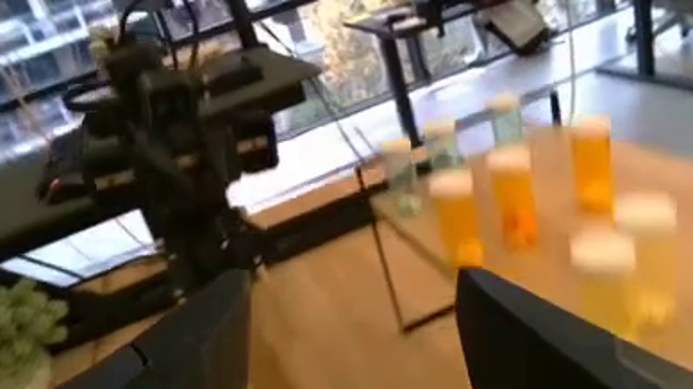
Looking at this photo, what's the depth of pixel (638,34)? Pixel (638,34) sits about 3265 millimetres away.
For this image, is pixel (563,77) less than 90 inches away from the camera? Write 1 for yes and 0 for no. 0
